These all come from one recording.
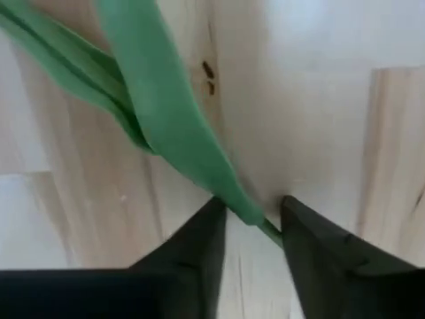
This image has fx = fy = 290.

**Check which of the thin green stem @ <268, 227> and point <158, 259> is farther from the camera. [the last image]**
thin green stem @ <268, 227>

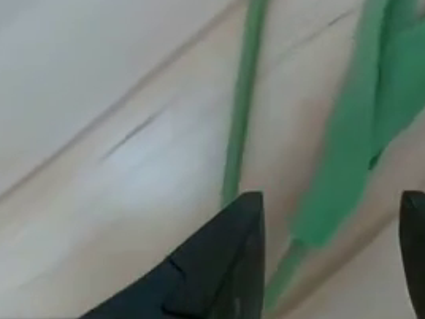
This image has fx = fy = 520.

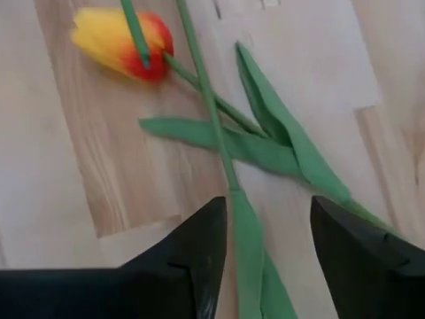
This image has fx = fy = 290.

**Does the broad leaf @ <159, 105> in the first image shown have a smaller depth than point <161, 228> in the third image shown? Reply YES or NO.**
YES

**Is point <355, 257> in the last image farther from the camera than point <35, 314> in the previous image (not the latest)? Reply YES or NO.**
NO

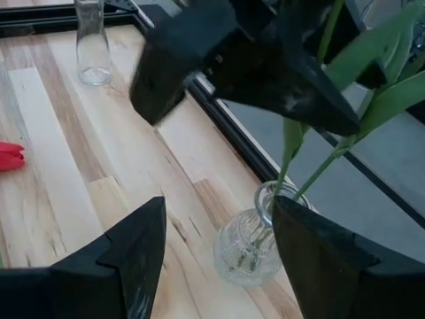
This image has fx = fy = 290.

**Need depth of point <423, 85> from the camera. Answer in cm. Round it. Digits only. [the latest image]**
17

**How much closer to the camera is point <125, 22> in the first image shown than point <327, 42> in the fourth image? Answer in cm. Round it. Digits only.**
9

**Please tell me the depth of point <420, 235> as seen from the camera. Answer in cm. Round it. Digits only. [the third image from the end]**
9

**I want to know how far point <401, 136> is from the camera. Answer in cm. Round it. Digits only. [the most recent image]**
209

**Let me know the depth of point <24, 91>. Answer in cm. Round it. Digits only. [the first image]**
9

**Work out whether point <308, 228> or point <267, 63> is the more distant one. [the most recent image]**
point <267, 63>

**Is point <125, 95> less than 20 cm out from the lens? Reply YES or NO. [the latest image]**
NO

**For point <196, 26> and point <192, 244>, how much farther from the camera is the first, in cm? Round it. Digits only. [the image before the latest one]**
10

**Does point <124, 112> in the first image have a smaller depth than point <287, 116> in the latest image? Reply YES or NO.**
YES

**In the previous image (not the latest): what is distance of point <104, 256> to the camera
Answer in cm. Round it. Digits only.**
15

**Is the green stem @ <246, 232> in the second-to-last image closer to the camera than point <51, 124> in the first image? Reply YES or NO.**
NO

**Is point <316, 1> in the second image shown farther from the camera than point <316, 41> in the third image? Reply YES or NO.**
NO

